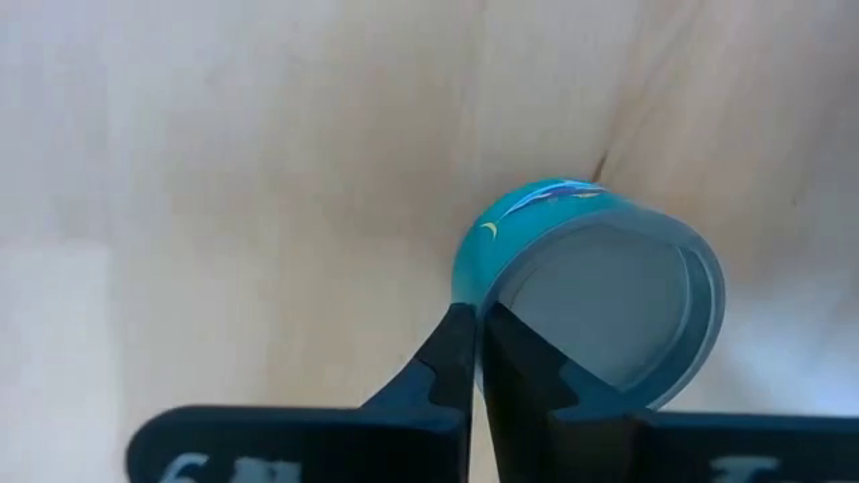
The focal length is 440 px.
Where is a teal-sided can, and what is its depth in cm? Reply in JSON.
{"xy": [604, 273], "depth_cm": 13.4}
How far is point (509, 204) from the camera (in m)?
0.134
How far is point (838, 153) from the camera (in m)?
0.164
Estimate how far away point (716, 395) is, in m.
0.195
